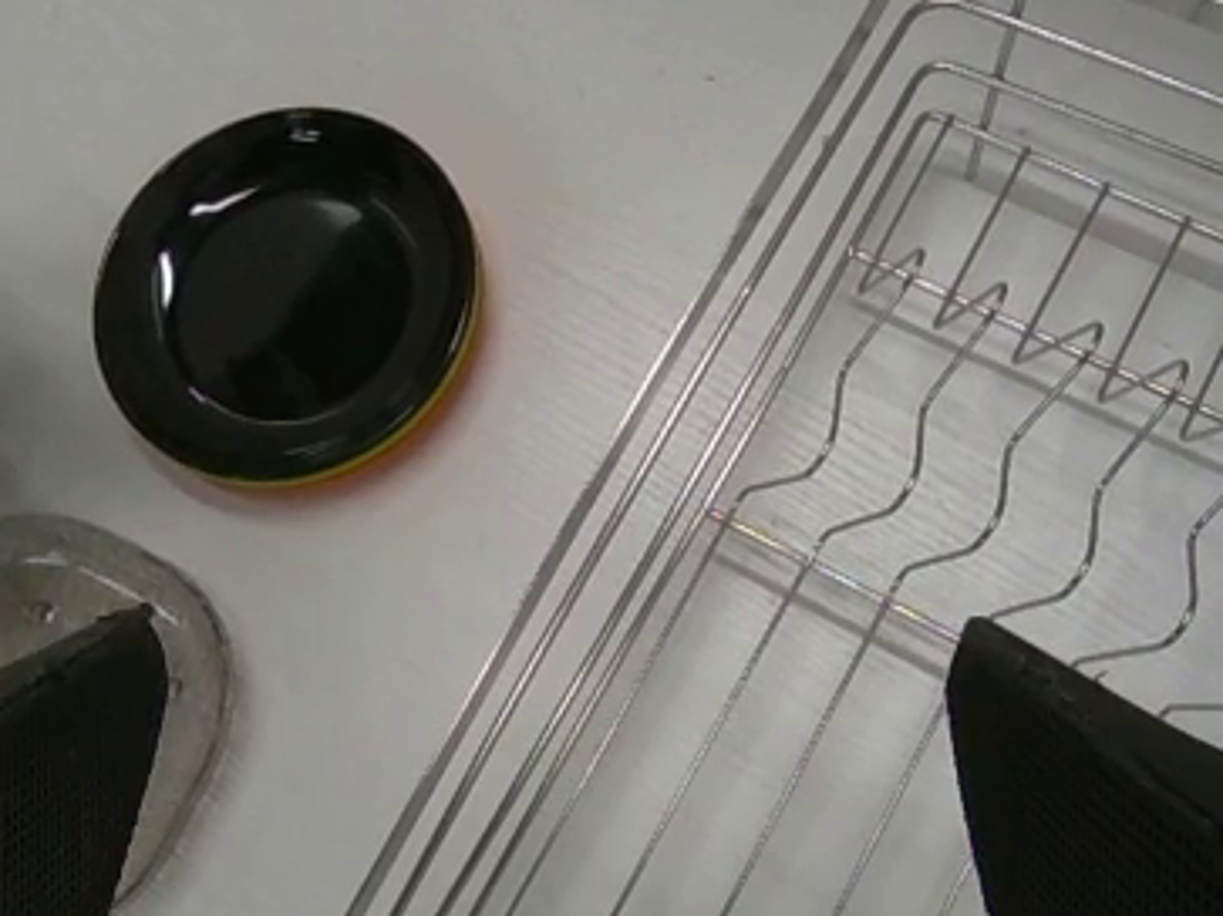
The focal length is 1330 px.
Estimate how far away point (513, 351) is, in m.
0.507
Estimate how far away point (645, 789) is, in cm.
45.7
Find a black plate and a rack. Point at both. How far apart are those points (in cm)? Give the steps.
Black plate: at (288, 281), depth ≈ 51.1 cm
Rack: at (1140, 328), depth ≈ 47.2 cm
Offset across the image ≈ 31.6 cm
Depth offset = 51.1 - 47.2 = 3.9 cm
Straight-line distance = sqrt(offset across the image^2 + depth offset^2) = sqrt(31.6^2 + 3.9^2) = 31.8 cm
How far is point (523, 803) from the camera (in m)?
0.462
